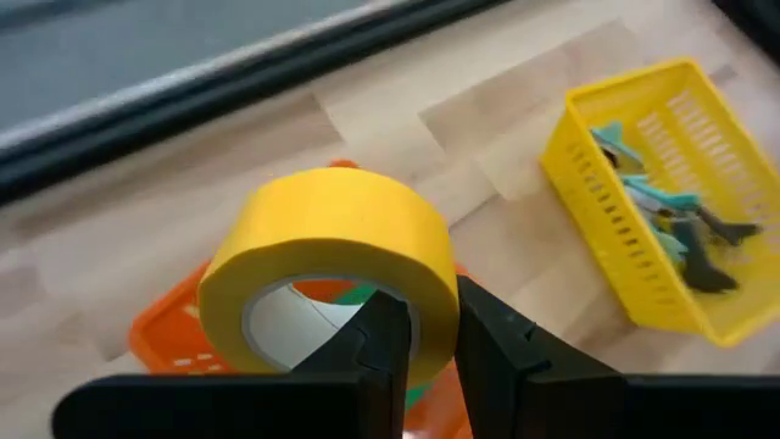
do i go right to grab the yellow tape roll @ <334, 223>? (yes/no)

no

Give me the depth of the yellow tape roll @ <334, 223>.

0.082 m

